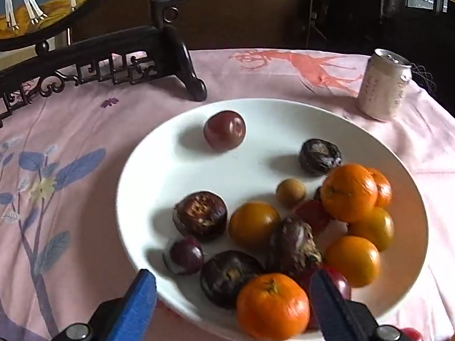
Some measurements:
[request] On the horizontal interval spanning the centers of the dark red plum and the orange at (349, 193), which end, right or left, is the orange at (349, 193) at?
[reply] right
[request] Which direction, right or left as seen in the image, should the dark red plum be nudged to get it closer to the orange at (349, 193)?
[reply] right
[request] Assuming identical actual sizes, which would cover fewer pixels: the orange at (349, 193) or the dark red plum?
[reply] the dark red plum
